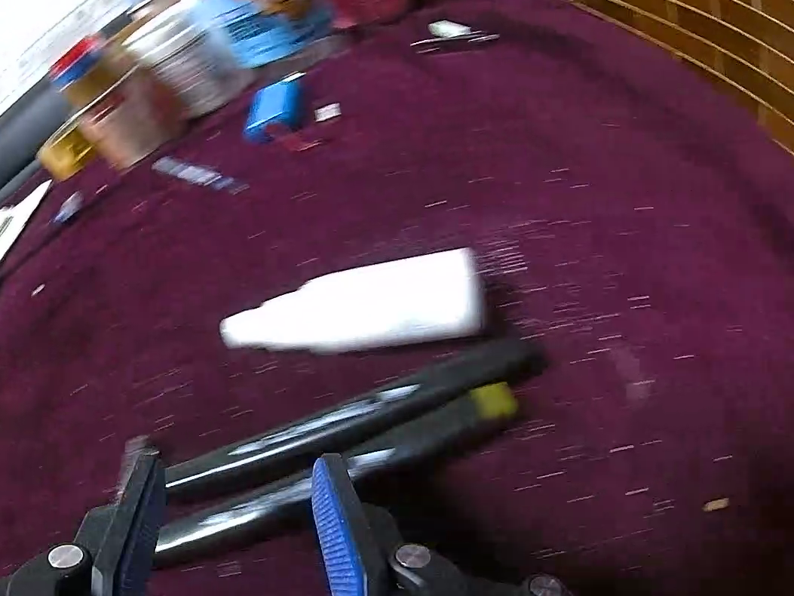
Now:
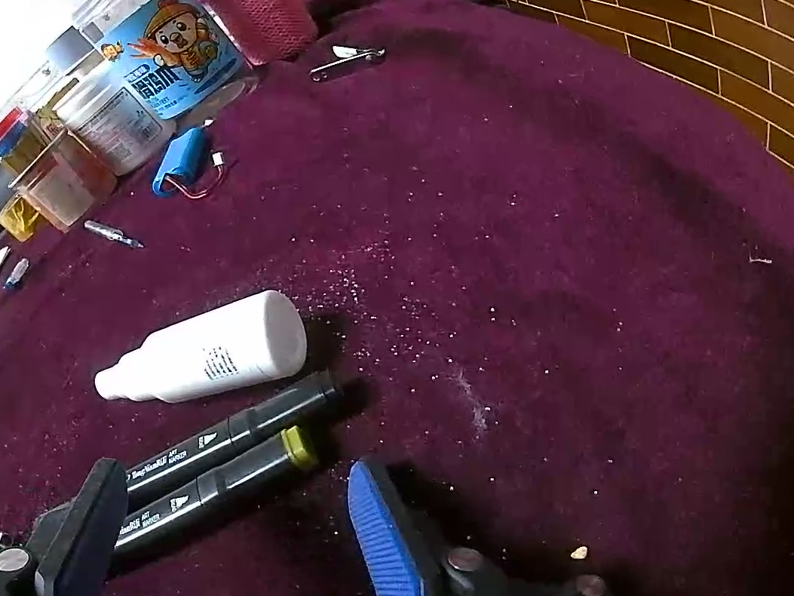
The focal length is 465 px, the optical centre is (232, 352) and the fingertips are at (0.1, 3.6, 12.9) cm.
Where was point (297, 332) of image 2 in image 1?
[479, 294]
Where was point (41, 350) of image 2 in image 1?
[120, 291]
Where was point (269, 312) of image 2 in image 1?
[474, 271]
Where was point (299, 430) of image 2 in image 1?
[500, 388]
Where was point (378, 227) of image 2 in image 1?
[529, 205]
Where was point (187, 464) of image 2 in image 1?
[379, 417]
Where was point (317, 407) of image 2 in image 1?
[512, 368]
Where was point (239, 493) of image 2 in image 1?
[443, 447]
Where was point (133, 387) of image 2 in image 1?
[280, 334]
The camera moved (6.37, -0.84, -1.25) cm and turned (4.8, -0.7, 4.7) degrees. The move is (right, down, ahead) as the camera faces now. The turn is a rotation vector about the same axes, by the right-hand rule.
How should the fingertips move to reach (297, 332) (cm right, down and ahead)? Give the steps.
Same point in image 1: (479, 294)
Lens distortion: too large to triangulate
Estimated depth ≈ 15.2 cm
Right of the camera = (x − centre x) × depth ÷ focal length = (297 − 232) × 15.2 ÷ 465 = 2.1 cm
Down from the camera = (y − centre y) × depth ÷ focal length = (332 − 352) × 15.2 ÷ 465 = -0.7 cm
Offset = (right, down, depth) − fingertips = (2.1, -0.7, 15.2) − (0.1, 3.6, 12.9) = (2.0, -4.3, 2.3) cm
If I closed now, would that point be between the fingertips? no
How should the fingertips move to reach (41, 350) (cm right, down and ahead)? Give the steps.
Same point in image 1: (120, 291)
Lens distortion: too large to triangulate
Estimated depth ≈ 32.0 cm
Right of the camera ≈ -13.9 cm
Down from the camera ≈ -0.2 cm
Offset = (right, down, depth) − fingertips = (-13.9, -0.2, 32.0) − (0.1, 3.6, 12.9) = (-14.0, -3.8, 19.1) cm
If I closed now, would that point be between the fingertips? no
